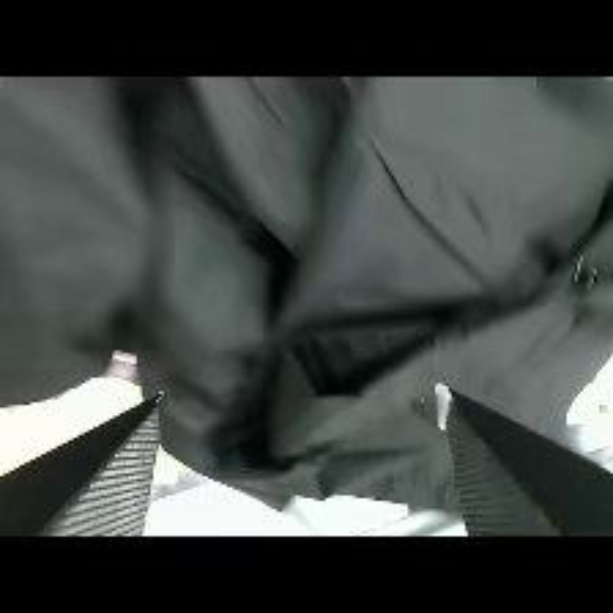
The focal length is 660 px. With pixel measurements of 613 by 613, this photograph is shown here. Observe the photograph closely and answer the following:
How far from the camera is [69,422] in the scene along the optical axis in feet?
1.060
